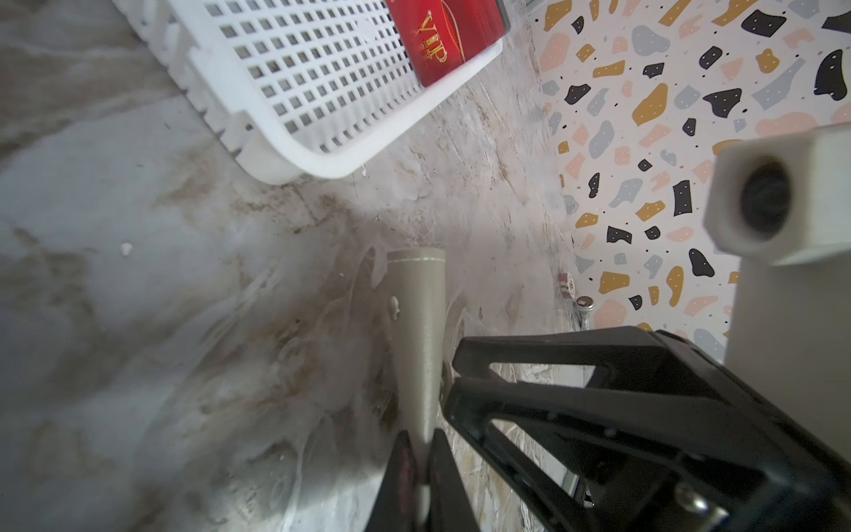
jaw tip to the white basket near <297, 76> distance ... 153 mm.
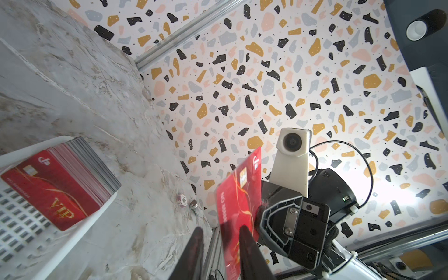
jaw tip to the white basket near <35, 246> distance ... 226 mm.
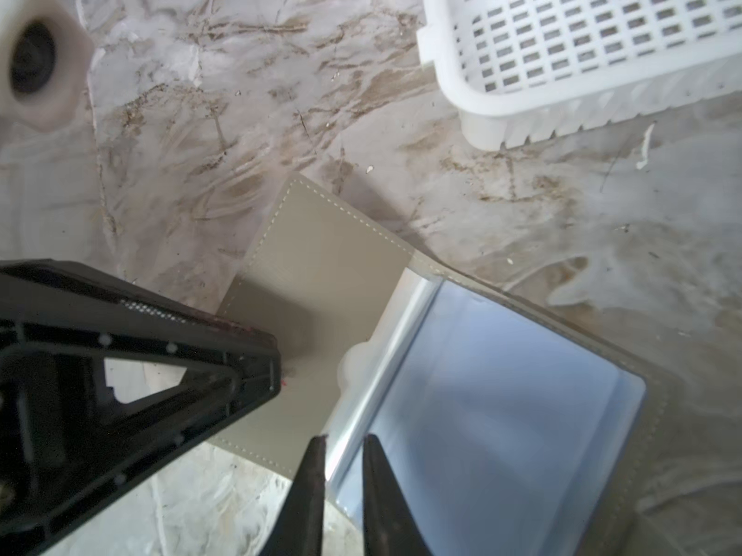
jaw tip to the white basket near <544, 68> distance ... 166 mm.
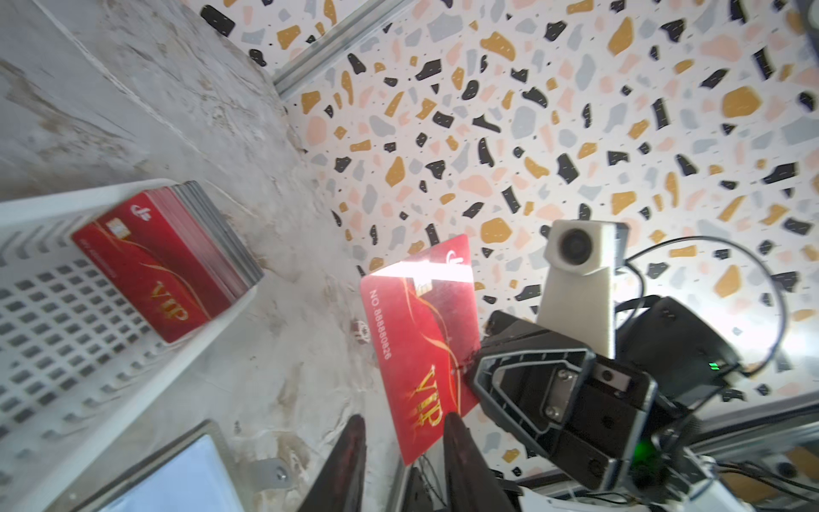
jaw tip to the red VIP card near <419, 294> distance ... 46 mm.
